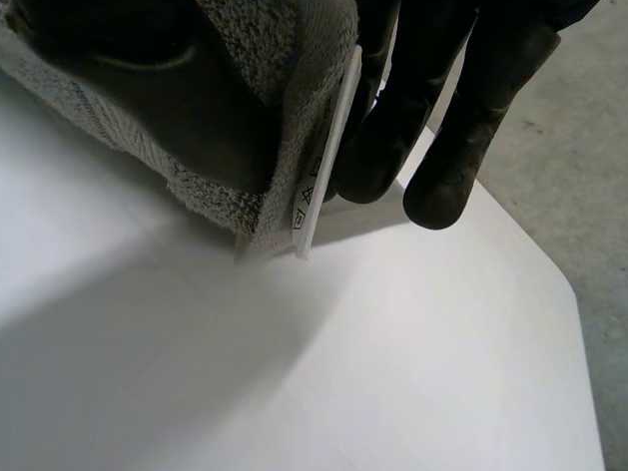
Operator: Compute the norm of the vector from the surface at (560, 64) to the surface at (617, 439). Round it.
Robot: About 64 centimetres, straight-line.
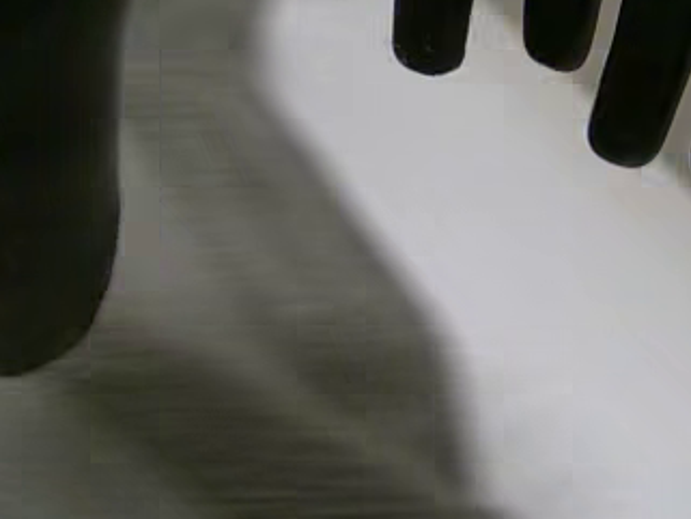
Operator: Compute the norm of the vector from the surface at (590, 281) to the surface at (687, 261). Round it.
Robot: About 11 centimetres, straight-line.
